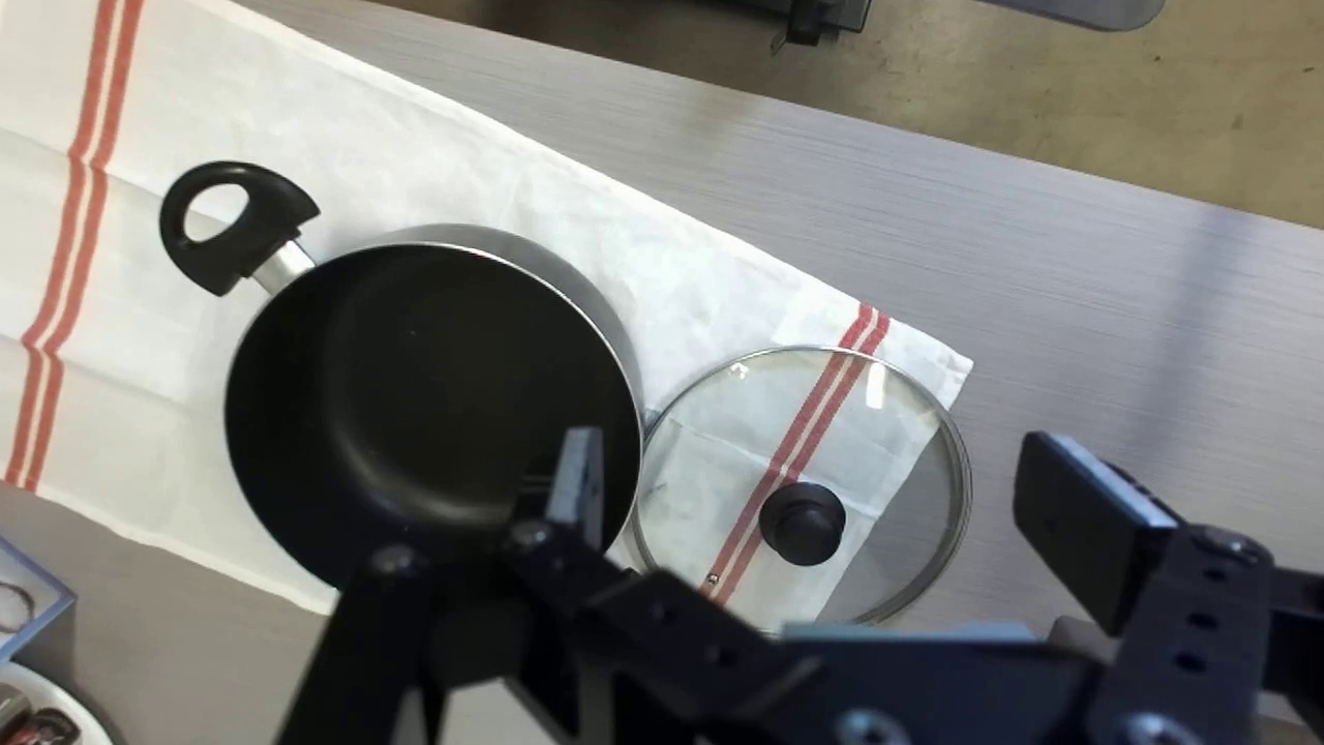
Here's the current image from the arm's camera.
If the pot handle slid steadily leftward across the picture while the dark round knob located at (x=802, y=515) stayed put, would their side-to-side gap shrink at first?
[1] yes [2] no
[2] no
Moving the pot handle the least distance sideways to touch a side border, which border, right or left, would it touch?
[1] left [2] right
[1] left
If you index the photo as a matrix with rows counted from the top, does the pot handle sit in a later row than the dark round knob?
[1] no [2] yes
[1] no
